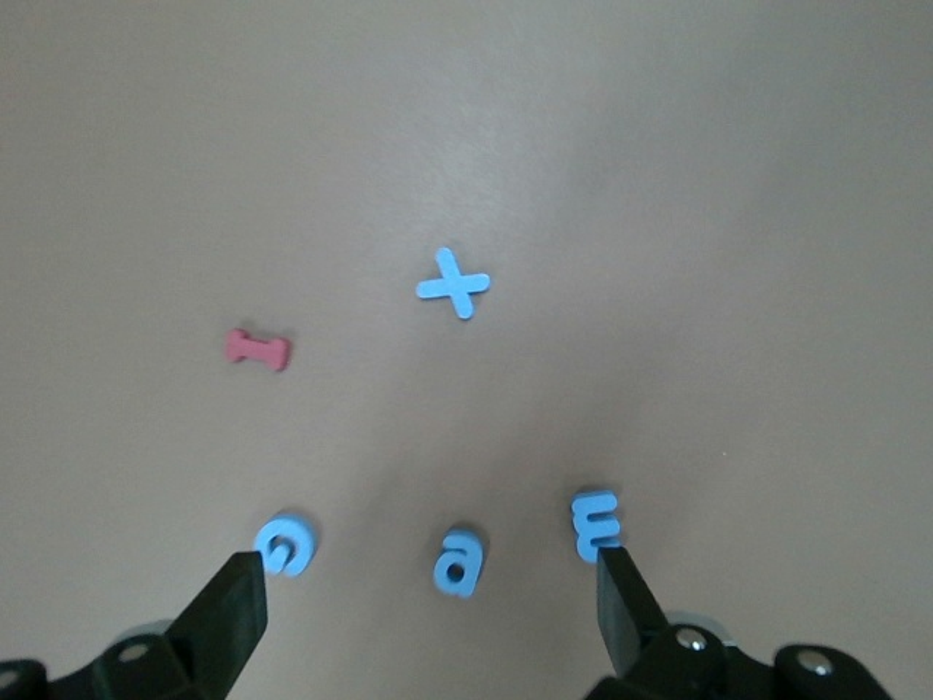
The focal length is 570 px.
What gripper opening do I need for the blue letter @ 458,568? I'd estimate 2.3 cm.
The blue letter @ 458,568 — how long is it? About 3.7 cm, I think.
